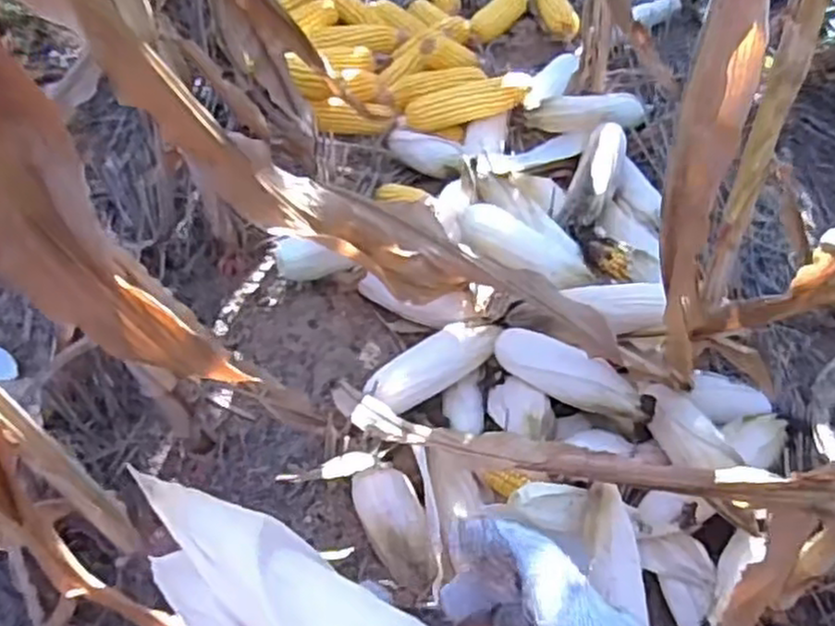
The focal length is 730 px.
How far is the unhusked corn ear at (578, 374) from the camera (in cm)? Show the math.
Edge pixels: (496, 340), (642, 410)
Actual size ≈ 19.0 cm
Size in pixels = √((642 − 496)² + (410 − 340)²) = 162 px
Depth = focal length × actual size / size in pixels = 730 × 19.0 / 162 = 85.6 cm
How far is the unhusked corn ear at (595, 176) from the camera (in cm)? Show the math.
Edge pixels: (618, 124), (574, 229)
Actual size ≈ 16.4 cm
Size in pixels = √((618 − 574)² + (229 − 124)²) = 114 px
Depth = focal length × actual size / size in pixels = 730 × 16.4 / 114 = 105.0 cm
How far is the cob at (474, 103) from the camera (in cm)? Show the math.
Edge pixels: (402, 120), (531, 81)
Actual size ≈ 21.8 cm
Size in pixels = √((531 − 402)² + (120 − 81)²) = 135 px
Depth = focal length × actual size / size in pixels = 730 × 21.8 / 135 = 117.9 cm
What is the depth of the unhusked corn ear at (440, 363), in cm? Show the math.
Edge pixels: (376, 399), (498, 326)
Actual size ≈ 17.4 cm
Size in pixels = √((498 − 376)² + (399 − 326)²) = 142 px
Depth = focal length × actual size / size in pixels = 730 × 17.4 / 142 = 89.5 cm
